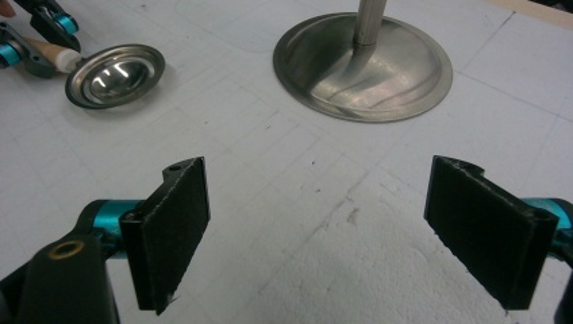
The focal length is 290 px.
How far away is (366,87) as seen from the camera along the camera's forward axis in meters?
0.219

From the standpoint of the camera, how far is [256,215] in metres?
0.163

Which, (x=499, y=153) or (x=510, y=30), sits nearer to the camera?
(x=499, y=153)

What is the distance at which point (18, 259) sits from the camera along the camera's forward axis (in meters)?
0.147

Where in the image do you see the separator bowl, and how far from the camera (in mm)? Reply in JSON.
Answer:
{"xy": [115, 74], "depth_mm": 229}

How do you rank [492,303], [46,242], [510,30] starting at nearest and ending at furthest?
[492,303] → [46,242] → [510,30]

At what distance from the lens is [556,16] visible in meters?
0.283

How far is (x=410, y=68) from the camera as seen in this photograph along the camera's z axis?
9.21 inches

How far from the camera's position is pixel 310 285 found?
14.0cm

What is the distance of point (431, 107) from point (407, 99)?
0.018 meters

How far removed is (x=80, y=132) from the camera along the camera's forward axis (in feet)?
0.665

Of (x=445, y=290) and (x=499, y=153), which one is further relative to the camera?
(x=499, y=153)

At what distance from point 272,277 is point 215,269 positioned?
29 mm

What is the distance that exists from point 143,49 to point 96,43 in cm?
7.0

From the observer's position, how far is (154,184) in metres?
0.176

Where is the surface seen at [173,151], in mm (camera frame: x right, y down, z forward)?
(-73, -6, 191)

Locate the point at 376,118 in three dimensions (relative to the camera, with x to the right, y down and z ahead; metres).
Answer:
(0.063, -0.030, 0.204)

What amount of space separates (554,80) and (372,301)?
232mm
